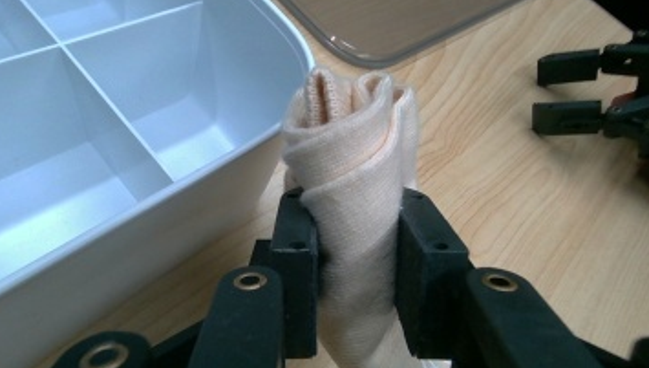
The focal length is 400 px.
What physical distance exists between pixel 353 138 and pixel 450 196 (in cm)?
16.8

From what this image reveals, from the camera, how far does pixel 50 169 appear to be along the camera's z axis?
165 millimetres

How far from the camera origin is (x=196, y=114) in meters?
0.20

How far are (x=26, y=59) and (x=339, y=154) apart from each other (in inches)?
4.62

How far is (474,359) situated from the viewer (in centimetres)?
6.8

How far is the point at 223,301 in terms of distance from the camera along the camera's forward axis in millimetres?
63

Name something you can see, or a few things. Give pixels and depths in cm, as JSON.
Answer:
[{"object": "white box", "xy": [227, 173], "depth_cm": 11.4}]

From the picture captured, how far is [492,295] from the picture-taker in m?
0.07

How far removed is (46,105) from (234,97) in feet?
0.24

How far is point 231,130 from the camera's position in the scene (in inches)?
7.77

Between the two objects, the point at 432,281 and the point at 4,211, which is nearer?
the point at 432,281

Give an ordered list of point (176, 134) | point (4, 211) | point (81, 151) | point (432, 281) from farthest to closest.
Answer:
1. point (176, 134)
2. point (81, 151)
3. point (4, 211)
4. point (432, 281)

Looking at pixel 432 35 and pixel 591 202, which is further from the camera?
pixel 432 35

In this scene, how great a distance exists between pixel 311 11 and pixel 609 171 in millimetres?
244

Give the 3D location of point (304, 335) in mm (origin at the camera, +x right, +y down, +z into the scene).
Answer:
(-4, 30, 78)

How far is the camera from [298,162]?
0.08 meters

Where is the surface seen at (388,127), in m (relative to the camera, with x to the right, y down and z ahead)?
(0.014, -0.012, 0.087)

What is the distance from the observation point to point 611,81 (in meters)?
0.36
